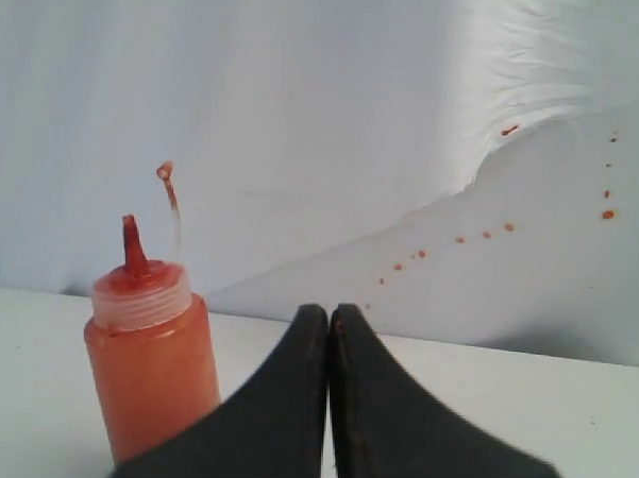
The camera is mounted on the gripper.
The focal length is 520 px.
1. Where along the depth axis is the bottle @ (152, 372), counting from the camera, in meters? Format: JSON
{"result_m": 0.295}
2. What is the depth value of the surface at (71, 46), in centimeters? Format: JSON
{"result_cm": 55.7}
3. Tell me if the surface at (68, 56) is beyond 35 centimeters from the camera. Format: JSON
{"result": true}
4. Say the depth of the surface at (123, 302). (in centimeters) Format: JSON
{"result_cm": 28.9}
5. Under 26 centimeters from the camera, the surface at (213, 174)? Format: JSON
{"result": false}
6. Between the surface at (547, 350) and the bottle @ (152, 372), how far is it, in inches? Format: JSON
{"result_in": 15.0}
